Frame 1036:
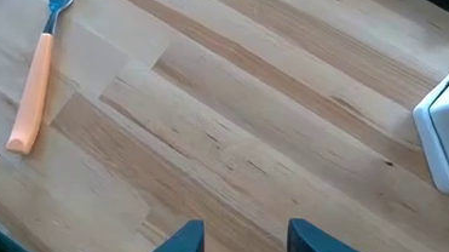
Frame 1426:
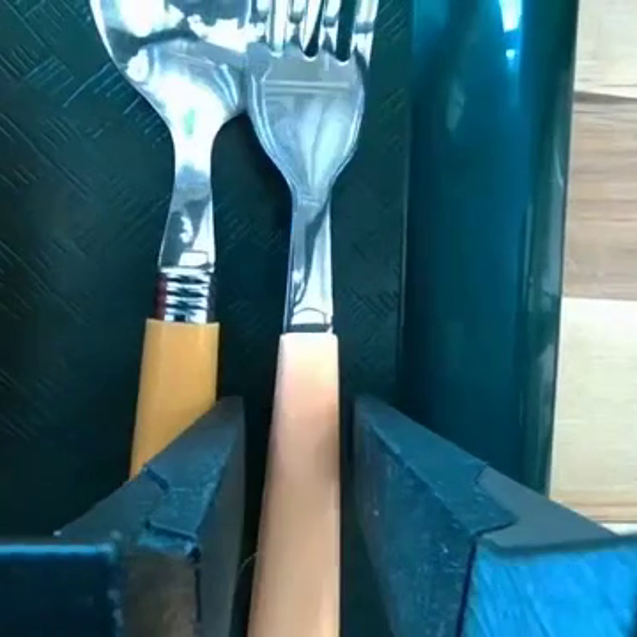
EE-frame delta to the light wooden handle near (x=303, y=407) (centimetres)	left: 0.1, up: 0.5 and back: 0.6
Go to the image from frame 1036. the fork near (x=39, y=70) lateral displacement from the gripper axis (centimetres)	left: 16.3
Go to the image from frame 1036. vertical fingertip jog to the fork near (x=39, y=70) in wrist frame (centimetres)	up: 1.5
